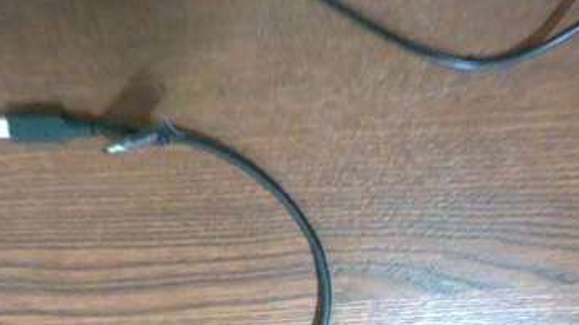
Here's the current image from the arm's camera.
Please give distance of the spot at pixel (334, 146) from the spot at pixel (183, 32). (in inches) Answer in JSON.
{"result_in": 3.1}
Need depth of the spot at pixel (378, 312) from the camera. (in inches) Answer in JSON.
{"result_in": 8.9}
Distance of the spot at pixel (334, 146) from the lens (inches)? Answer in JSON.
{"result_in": 8.8}
